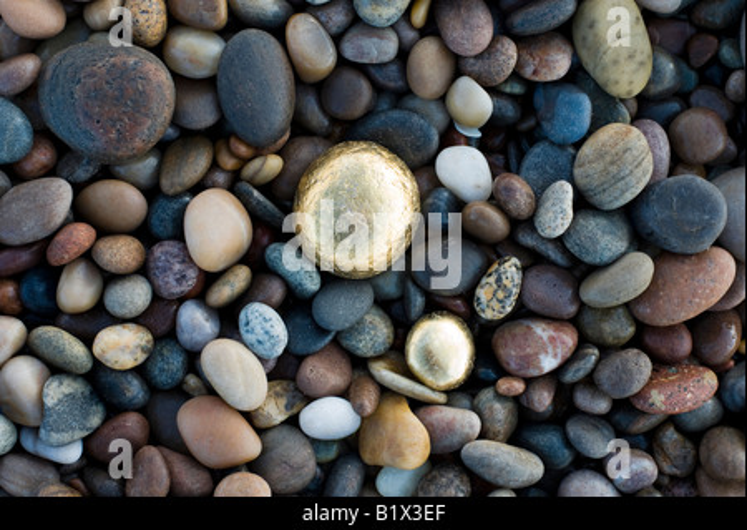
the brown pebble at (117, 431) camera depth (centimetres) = 51.1
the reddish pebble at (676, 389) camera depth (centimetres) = 51.1
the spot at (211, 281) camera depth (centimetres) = 52.7
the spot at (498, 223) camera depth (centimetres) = 51.8
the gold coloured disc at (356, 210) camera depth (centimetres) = 50.2
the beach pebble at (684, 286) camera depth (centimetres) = 51.4
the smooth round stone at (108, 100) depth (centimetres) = 49.7
